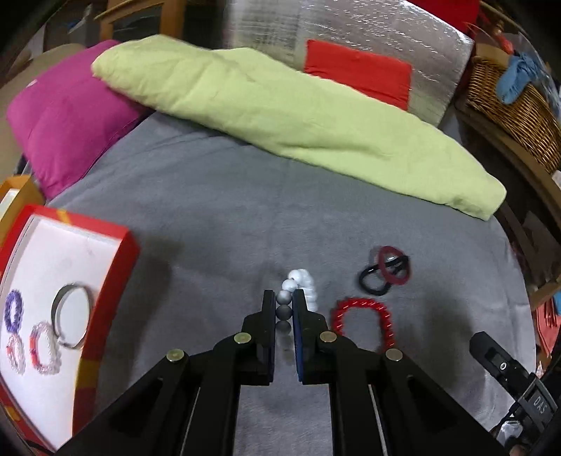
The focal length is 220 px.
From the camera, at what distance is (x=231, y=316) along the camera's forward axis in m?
0.160

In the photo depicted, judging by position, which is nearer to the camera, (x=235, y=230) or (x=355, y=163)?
(x=235, y=230)

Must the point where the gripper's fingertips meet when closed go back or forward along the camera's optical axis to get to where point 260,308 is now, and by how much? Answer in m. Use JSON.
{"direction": "forward", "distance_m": 0.039}

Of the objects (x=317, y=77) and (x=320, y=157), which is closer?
(x=320, y=157)

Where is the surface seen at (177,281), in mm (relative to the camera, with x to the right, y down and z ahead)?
(-88, 35, 169)

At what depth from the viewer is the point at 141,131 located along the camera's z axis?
286mm

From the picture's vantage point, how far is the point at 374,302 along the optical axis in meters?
0.174

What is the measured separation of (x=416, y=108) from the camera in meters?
0.630

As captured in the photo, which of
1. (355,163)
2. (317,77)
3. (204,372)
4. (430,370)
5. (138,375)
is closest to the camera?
(204,372)

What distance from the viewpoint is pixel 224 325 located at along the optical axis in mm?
155

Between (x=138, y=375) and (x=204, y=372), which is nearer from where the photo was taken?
(x=204, y=372)

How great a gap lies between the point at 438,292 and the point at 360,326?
0.409 ft

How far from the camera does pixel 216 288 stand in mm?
172

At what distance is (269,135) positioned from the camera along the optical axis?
0.929 ft

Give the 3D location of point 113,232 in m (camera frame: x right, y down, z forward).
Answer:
(-0.152, -0.007, 0.154)

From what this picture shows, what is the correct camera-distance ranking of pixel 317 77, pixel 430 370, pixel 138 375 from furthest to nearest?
pixel 317 77 > pixel 430 370 > pixel 138 375

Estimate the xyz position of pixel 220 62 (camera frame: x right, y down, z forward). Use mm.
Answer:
(-92, -273, 236)

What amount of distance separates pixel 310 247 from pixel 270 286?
0.059 m

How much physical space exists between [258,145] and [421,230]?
27.5 cm

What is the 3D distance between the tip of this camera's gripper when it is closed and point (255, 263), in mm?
68

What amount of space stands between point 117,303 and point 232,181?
0.625 feet

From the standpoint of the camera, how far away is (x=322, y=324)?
0.089m

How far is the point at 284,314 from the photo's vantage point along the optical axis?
12.1 cm

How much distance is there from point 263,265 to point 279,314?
2.98 inches

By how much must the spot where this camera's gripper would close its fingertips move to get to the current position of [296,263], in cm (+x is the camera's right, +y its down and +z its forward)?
(1.5, -1.3, 7.0)

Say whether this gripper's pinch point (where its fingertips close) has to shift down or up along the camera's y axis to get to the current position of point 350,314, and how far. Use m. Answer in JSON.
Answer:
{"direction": "down", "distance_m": 0.030}

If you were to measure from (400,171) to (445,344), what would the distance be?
0.273 m
